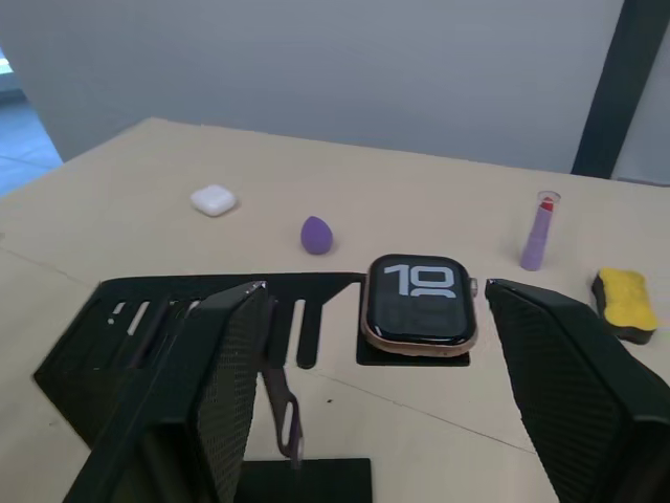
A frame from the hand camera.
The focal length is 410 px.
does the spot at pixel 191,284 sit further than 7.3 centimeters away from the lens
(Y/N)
Y.
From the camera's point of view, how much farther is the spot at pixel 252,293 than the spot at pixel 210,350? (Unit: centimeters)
Roughly 2.4 centimeters.
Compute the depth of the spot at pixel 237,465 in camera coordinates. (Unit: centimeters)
Roughly 7.5 centimeters.
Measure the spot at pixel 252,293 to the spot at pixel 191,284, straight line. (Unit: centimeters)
Roughly 6.6 centimeters.
